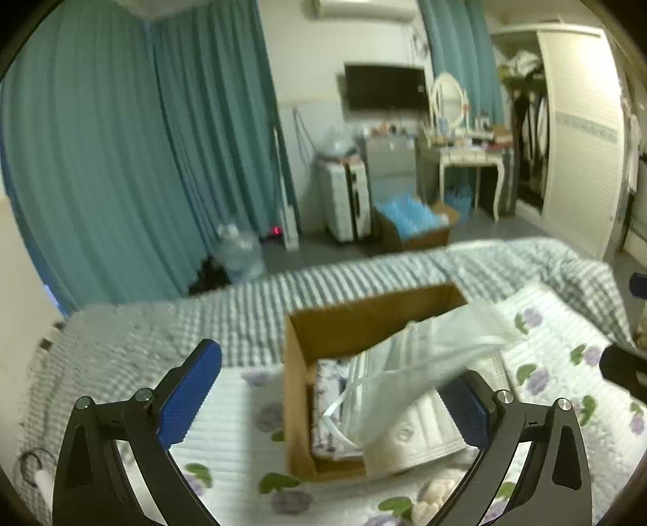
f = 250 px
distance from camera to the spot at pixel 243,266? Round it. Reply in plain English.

I'd estimate 61 in.

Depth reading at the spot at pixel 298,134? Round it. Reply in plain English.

Approximately 70 in.

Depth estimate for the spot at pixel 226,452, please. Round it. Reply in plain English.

I'd estimate 10 in.

